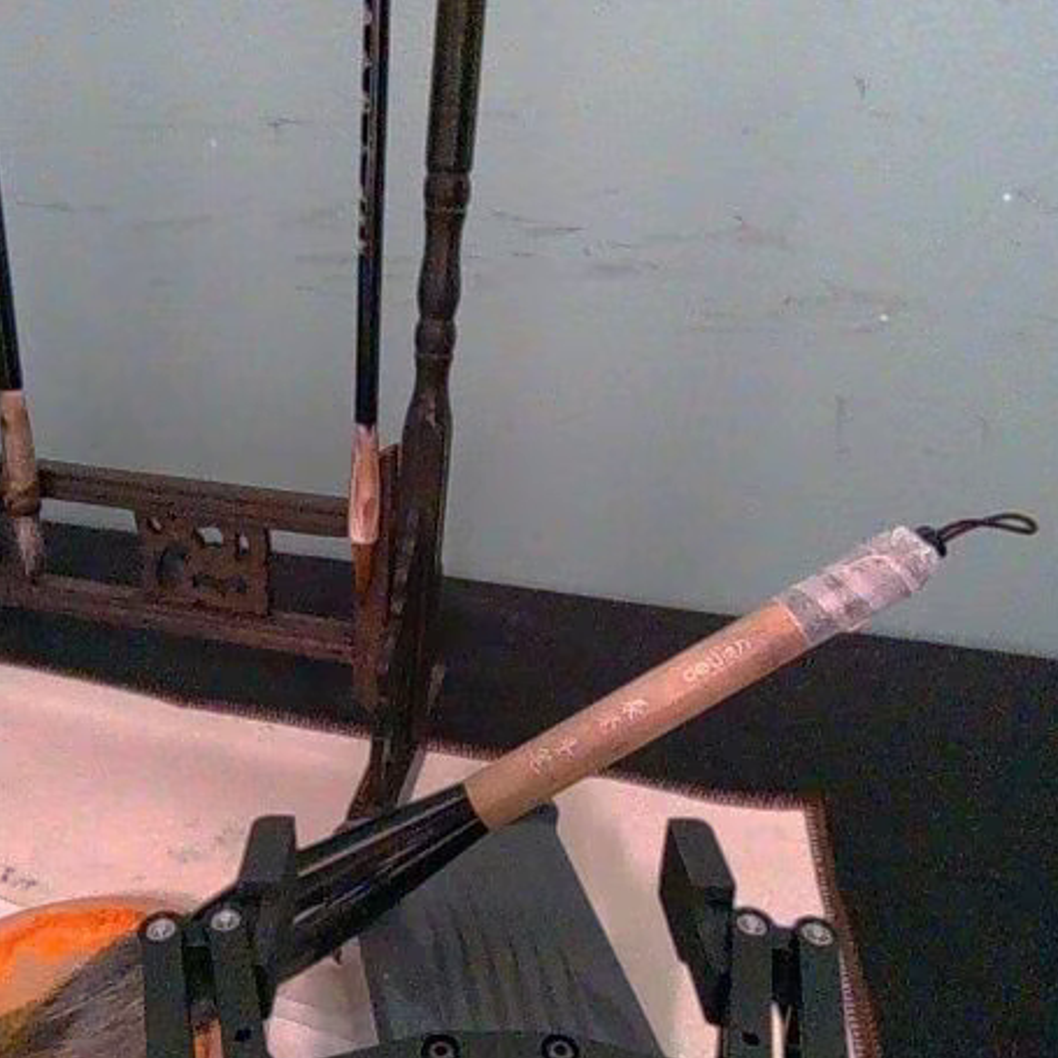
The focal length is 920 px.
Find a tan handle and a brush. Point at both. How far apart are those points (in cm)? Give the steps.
Tan handle: at (747, 649), depth ≈ 19.8 cm
Brush: at (80, 1038), depth ≈ 21.2 cm
Offset in the image plane ≈ 17.7 cm
Depth offset = 21.2 - 19.8 = 1.4 cm
Distance = sqrt(offset in the image plane^2 + depth offset^2) = sqrt(17.7^2 + 1.4^2) = 17.8 cm
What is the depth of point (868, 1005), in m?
0.257
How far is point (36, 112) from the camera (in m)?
0.450
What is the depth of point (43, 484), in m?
0.317
